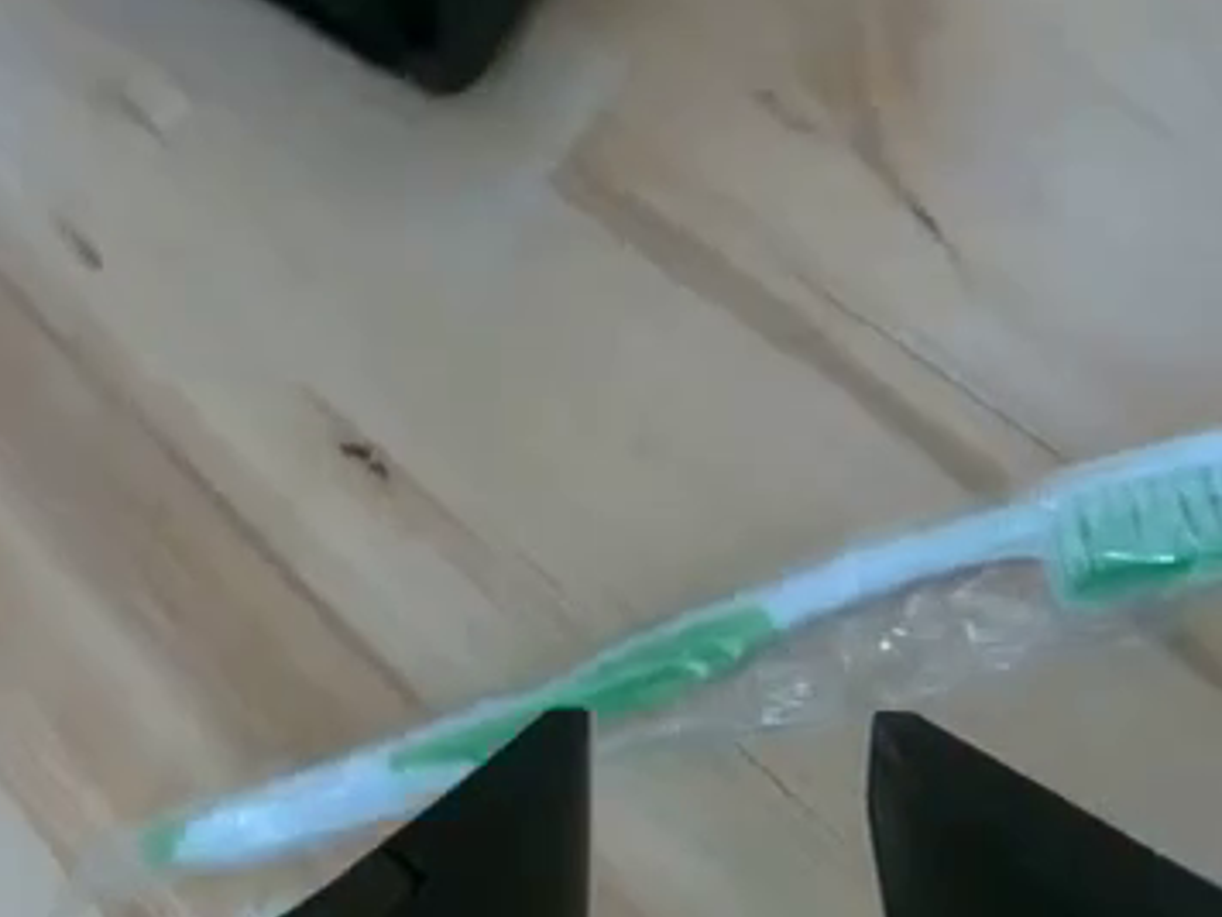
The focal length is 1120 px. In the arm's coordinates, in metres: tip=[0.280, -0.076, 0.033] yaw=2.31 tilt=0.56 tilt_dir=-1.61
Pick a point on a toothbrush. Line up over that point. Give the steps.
Toothbrush: at (1185, 513)
Going straight down, the gripper lands at: (845, 710)
Error right in the image ≈ 0.042 m
Error up in the image ≈ 0.025 m
Image right, in the arm's axes = (cos(yaw), sin(yaw)) = (cos(2.31), sin(2.31)) = (-0.674, 0.739)
Image up, in the arm's axes = (-sin(yaw), cos(yaw)) = (-0.739, -0.674)
Move = error right × image right + error up × image up = 0.042 × (-0.674, 0.739) + 0.025 × (-0.739, -0.674) = (-0.047, 0.014) m
Goal = tip + move = (0.280, -0.076) + (-0.047, 0.014) = (0.233, -0.062) m
Length of the move = √((-0.047)² + 0.014²) = 0.049 m
Lined up already (within 0.02 m)? 0.049 ≥ 0.02, so no
